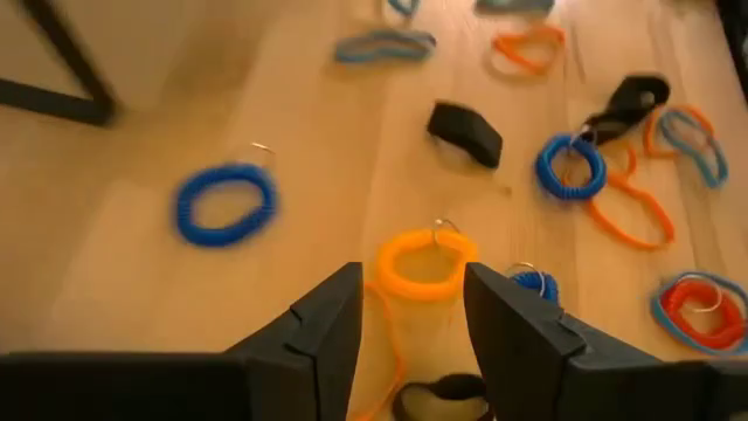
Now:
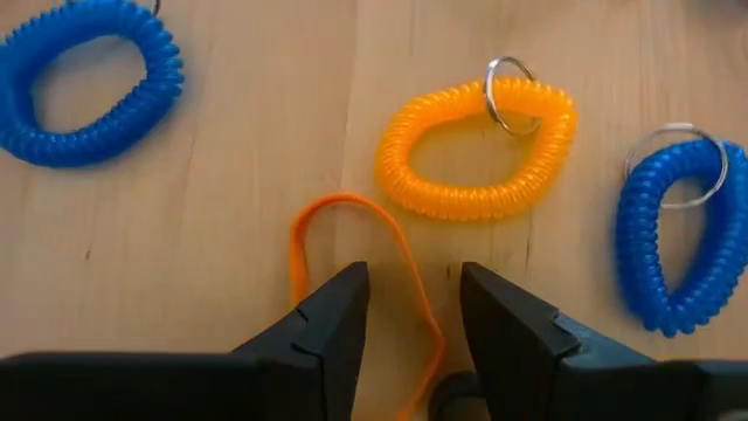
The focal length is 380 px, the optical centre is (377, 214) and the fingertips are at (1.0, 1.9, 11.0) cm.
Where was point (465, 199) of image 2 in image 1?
[421, 289]
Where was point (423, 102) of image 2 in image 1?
[402, 235]
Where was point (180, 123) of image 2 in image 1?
[269, 232]
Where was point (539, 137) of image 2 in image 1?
[458, 261]
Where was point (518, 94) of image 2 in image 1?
[450, 238]
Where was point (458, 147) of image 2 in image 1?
[417, 262]
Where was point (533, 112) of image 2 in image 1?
[457, 248]
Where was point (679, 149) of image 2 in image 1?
[524, 275]
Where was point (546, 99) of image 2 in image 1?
[464, 242]
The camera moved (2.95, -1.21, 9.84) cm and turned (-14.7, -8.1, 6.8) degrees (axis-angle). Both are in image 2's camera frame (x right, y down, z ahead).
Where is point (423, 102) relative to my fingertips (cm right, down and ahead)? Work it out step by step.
Match in image 1: (402, 235)
Lens distortion: small
Corrected for the turn = (402, 235) rotated by (14.7, 8.1, -6.8) degrees = (455, 129)
Shift in x = 455 − 423 = 32 px
Pixels from centre = 455 − 377 = 78 px
Depth = (focal length × move right − pixels from centre × move ahead) ÷ shift = (380 × 2.95 − 78 × 9.84) ÷ 32 = (1121 − 767.52) ÷ 32 = 353.48 ÷ 32 = 11.0 cm
Right of the camera = (x − centre x) × depth ÷ focal length = (423 − 377) × 11.0 ÷ 380 = 1.3 cm
Down from the camera = (y − centre y) × depth ÷ focal length = (102 − 214) × 11.0 ÷ 380 = -3.2 cm
From the fingertips = (right, down, depth) − fingertips = (1.3, -3.2, 11.0) − (1.0, 1.9, 11.0) = (0.3, -5.1, 0.0) cm
Between the fingers? no
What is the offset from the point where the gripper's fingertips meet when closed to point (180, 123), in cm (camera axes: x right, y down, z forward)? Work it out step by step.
Match in image 1: (269, 232)
Lens distortion: small
Corrected for the turn = (269, 232) rotated by (14.7, 8.1, -6.8) degrees = (321, 144)
Shift in x = 321 − 180 = 141 px
Pixels from centre = 321 − 377 = -56 px
Depth = (focal length × move right − pixels from centre × move ahead) ÷ shift = (380 × 2.95 − (-56) × 9.84) ÷ 141 = (1121 − (-551.04)) ÷ 141 = 1672.04 ÷ 141 = 11.9 cm
Right of the camera = (x − centre x) × depth ÷ focal length = (180 − 377) × 11.9 ÷ 380 = -6.2 cm
Down from the camera = (y − centre y) × depth ÷ focal length = (123 − 214) × 11.9 ÷ 380 = -2.8 cm
From the fingertips = (right, down, depth) − fingertips = (-6.2, -2.8, 11.9) − (1.0, 1.9, 11.0) = (-7.2, -4.7, 0.9) cm
Between the fingers? no
